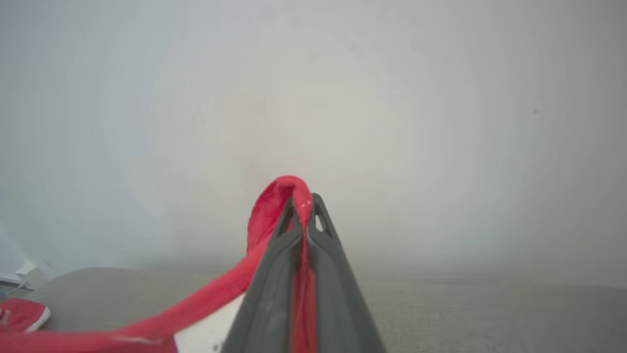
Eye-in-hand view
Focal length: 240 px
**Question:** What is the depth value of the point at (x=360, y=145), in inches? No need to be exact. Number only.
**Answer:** 17

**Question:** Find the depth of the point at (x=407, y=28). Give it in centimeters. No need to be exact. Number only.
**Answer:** 34

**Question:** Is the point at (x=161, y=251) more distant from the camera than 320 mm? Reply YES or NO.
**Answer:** YES

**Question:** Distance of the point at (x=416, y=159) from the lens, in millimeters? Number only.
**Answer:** 412

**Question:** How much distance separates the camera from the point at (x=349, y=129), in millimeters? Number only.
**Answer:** 412

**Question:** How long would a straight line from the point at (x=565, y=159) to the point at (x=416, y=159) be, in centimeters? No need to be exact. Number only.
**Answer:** 23

